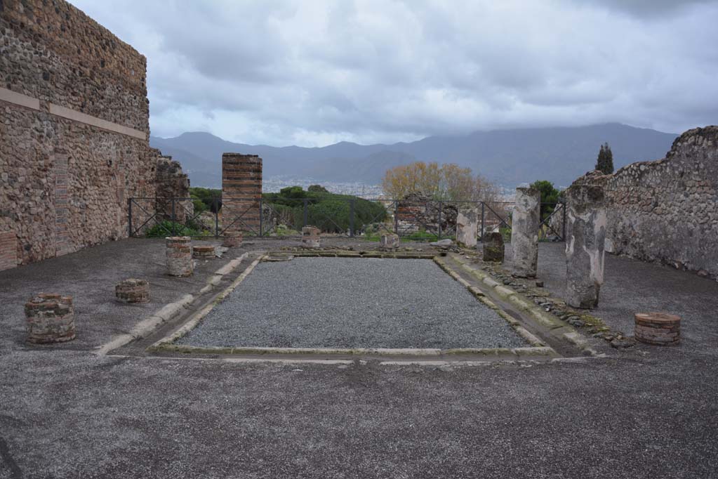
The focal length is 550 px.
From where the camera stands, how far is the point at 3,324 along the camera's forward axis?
20.0 ft

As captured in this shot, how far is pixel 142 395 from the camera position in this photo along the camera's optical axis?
4.17 metres

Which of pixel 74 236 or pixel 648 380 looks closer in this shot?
pixel 648 380

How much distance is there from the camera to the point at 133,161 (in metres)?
15.8

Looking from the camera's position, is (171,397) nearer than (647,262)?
Yes

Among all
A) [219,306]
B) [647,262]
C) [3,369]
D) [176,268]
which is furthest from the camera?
[647,262]

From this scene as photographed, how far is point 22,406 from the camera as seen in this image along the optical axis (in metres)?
3.89

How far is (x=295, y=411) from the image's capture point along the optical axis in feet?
12.9

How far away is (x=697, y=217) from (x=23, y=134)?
1276 centimetres

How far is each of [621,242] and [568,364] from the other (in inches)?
372

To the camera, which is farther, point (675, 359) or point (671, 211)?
point (671, 211)

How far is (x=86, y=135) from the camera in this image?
13.0 m

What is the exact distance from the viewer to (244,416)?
3833 mm

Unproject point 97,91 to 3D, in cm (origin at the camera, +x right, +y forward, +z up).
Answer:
(-637, 1343, 360)

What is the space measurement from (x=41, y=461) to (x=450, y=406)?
2659 mm

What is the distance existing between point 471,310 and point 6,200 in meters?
8.27

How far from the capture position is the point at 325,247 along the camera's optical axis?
47.6 ft

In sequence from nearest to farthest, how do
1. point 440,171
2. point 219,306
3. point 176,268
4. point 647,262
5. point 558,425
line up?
point 558,425 → point 219,306 → point 176,268 → point 647,262 → point 440,171

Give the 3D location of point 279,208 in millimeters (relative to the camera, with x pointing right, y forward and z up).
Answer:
(-3189, 22139, 1227)

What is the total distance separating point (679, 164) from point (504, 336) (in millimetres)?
7418

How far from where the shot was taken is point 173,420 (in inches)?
148

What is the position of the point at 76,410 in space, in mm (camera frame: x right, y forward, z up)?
(-1981, 3855, -1197)

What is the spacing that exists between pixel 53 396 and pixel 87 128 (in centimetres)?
1054
